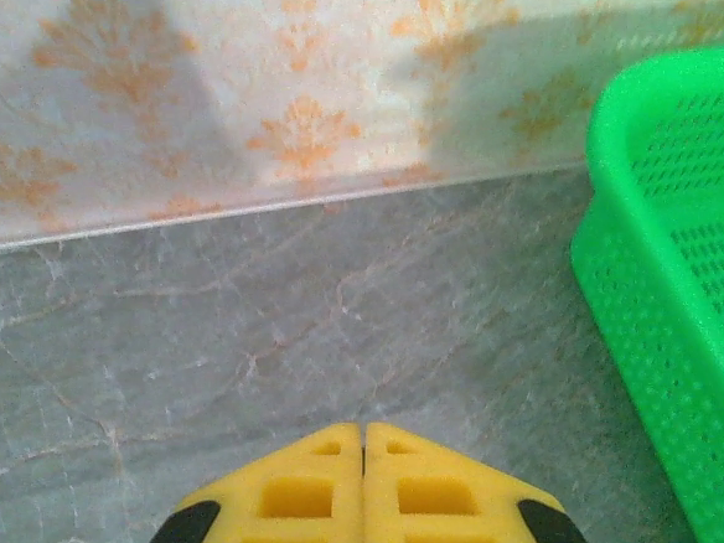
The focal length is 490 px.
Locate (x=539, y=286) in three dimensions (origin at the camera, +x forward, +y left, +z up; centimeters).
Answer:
(27.0, -10.0, -0.9)

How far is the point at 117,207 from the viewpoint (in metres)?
0.264

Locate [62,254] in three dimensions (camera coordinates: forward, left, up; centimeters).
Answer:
(25.4, 15.7, 0.9)

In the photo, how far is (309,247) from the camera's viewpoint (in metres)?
0.268

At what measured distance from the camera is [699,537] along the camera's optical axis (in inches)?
8.23

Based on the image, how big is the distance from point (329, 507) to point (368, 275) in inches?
7.72

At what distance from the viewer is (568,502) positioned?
0.737 ft

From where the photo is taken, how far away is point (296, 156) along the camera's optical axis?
268mm

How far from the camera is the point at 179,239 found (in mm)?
263

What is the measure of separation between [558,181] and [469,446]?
0.569ft

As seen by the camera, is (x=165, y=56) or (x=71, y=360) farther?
(x=71, y=360)

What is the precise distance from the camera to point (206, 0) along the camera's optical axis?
17.9 cm

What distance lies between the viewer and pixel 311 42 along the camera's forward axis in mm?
206

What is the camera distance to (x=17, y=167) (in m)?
0.229

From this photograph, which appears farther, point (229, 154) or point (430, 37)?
point (229, 154)

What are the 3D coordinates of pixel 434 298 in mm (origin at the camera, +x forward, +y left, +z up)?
(262, -39, -14)

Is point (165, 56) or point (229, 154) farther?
point (229, 154)

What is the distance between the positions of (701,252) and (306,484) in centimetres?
30.2

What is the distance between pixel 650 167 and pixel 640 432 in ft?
0.457

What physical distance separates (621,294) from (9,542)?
280 mm

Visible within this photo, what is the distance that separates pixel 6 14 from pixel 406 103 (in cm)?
16.9
